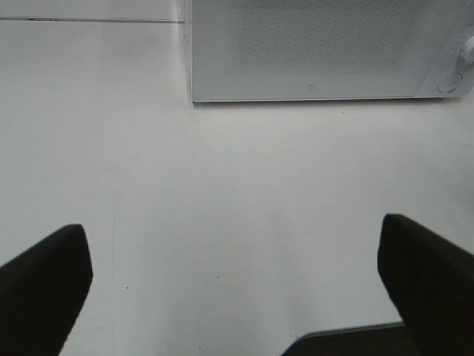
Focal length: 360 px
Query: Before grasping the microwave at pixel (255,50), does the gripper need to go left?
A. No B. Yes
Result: A. No
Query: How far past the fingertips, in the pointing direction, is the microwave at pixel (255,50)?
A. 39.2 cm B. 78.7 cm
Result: A. 39.2 cm
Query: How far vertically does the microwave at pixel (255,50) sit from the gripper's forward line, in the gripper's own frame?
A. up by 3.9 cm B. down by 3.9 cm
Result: A. up by 3.9 cm
